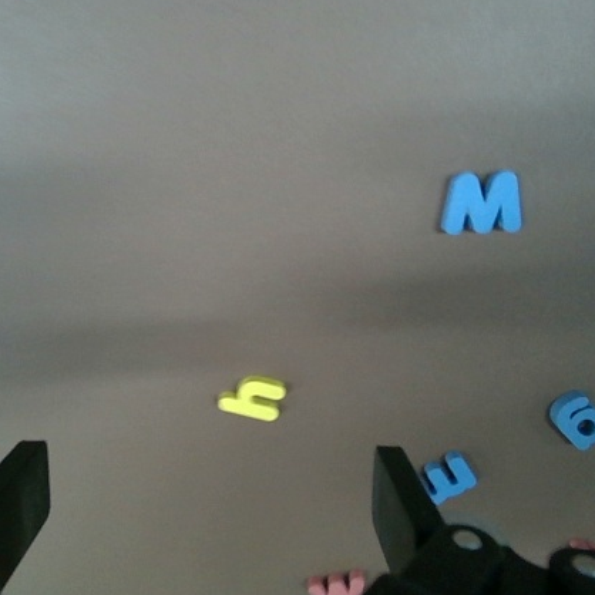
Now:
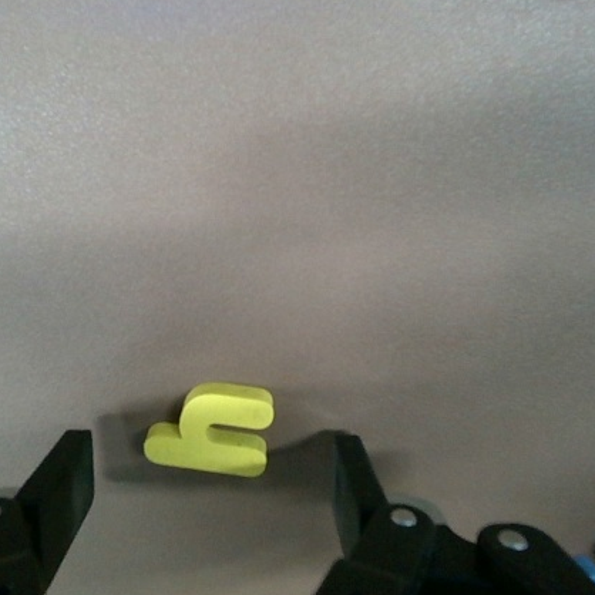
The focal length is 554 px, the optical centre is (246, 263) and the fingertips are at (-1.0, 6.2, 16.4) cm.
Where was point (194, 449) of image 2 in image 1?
[243, 405]
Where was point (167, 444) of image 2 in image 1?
[230, 402]
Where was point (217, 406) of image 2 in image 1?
[256, 387]
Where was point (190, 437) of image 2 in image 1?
[241, 400]
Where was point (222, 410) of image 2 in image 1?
[258, 389]
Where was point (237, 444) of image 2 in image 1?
[264, 405]
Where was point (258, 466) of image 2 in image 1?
[273, 416]
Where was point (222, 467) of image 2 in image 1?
[256, 415]
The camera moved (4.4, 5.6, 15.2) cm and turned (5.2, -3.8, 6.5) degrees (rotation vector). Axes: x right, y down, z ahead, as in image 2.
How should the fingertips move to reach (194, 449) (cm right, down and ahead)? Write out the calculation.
Same point in image 1: (243, 405)
Lens distortion: small
Without the rotation = (243, 405) rotated by (-5.2, 3.8, -6.5) degrees = (300, 458)
Disparity in x = 300 - 194 = 106 px
Pixels from centre = 300 - 246 = 54 px
Depth = (focal length · move right - pixels from centre · move ahead) / disparity = (554 · 4.4 - 54 · 15.2) / 106 = (2437.6 - 820.8) / 106 = 1616.8 / 106 = 15.3 cm
Right of the camera = (x - centre x) · depth / focal length = (194 - 246) · 15.3 / 554 = -1.4 cm
Down from the camera = (y - centre y) · depth / focal length = (449 - 263) · 15.3 / 554 = 5.1 cm
From the fingertips = (right, down, depth) - fingertips = (-1.4, 5.1, 15.3) - (-1.0, 6.2, 16.4) = (-0.4, -1.1, -1.1) cm
Between the fingers? maybe
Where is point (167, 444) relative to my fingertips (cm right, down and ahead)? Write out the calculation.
Same point in image 1: (230, 402)
Lens distortion: small
Without the rotation = (230, 402) rotated by (-5.2, 3.8, -6.5) degrees = (286, 456)
Disparity in x = 286 - 167 = 119 px
Pixels from centre = 286 - 246 = 40 px
Depth = (focal length · move right - pixels from centre · move ahead) / disparity = (554 · 4.4 - 40 · 15.2) / 119 = (2437.6 - 608) / 119 = 1829.6 / 119 = 15.4 cm
Right of the camera = (x - centre x) · depth / focal length = (167 - 246) · 15.4 / 554 = -2.2 cm
Down from the camera = (y - centre y) · depth / focal length = (444 - 263) · 15.4 / 554 = 5.0 cm
From the fingertips = (right, down, depth) - fingertips = (-2.2, 5.0, 15.4) - (-1.0, 6.2, 16.4) = (-1.2, -1.2, -1.0) cm
Between the fingers? maybe
